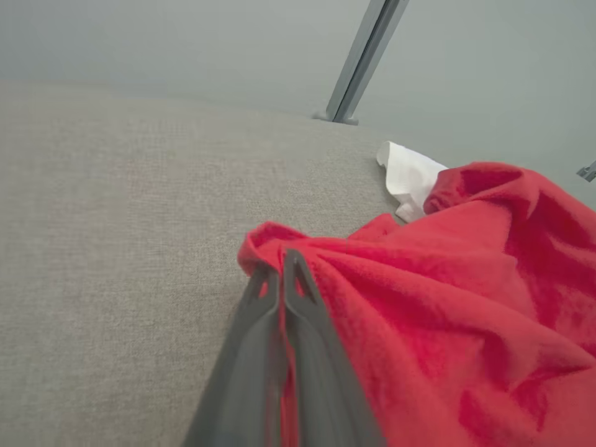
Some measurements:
Straight-line distance, pixel (81, 92) to pixel (109, 331)? Answer in a sentence. Answer: Taking depth into account, pixel (81, 92) and pixel (109, 331) are 22.9 cm apart.
Does pixel (109, 331) lie beyond 20 cm of the camera? Answer yes or no. Answer: No.
Need depth of pixel (81, 92) from the camera. Tell me briefly. Answer: The scene depth at pixel (81, 92) is 25.4 cm.
Estimate how far from the lens pixel (462, 303) is. Tell me briefly. Answer: The z-distance from the camera to pixel (462, 303) is 12.4 cm.
Please tell me the depth of pixel (144, 385) as seen from the camera. Tell me briefly. Answer: From the lens, pixel (144, 385) is about 11.8 cm away.
How far does pixel (21, 380) lie from the point of view of this shot? Tell me briefly. Answer: Pixel (21, 380) has a depth from the camera of 10.6 cm.
Is pixel (74, 395) less than 21 cm out from the lens? Answer yes or no. Answer: Yes.
